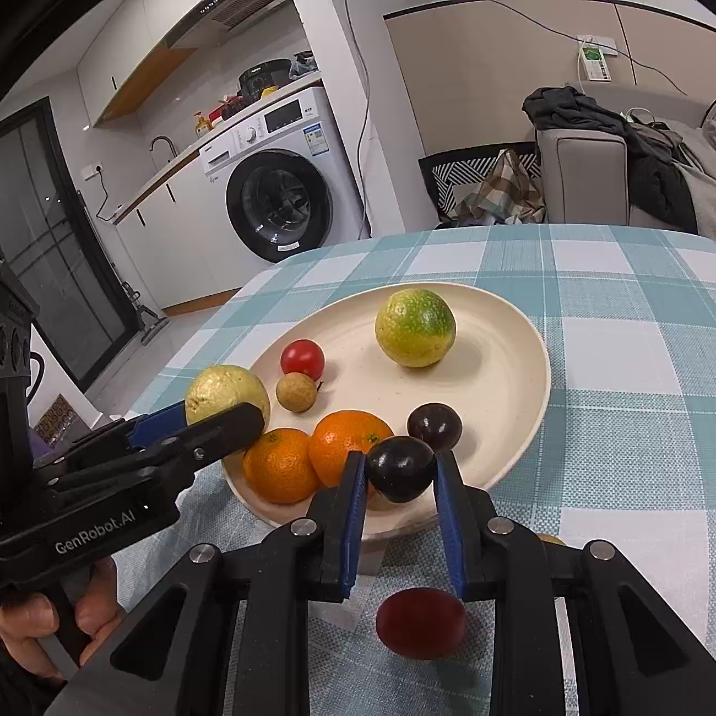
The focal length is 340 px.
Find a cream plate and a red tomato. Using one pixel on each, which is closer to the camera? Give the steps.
Cream plate: at (494, 376), depth ~ 19.2 cm
Red tomato: at (302, 356), depth ~ 22.0 cm
Comparison: 19.2 < 22.0
Closer: cream plate
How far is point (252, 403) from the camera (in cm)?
14.7
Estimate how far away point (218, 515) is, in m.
0.174
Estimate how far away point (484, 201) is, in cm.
128.2
